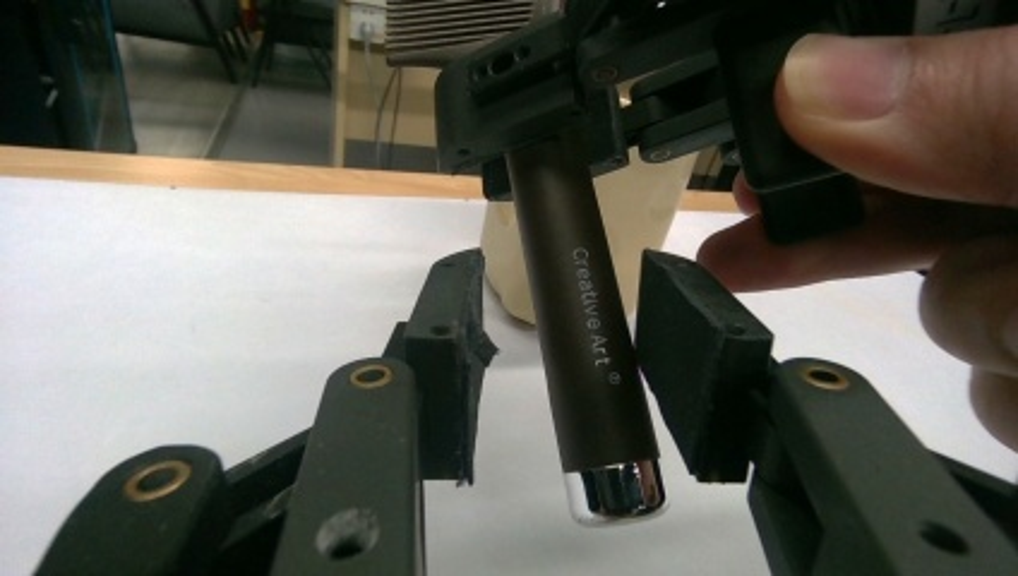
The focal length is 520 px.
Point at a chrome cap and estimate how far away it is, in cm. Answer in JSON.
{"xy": [615, 493], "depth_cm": 9.3}
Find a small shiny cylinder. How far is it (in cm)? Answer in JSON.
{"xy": [591, 370], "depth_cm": 9.9}
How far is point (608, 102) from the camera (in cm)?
13.3
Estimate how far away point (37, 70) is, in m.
1.054
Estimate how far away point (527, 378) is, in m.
0.252
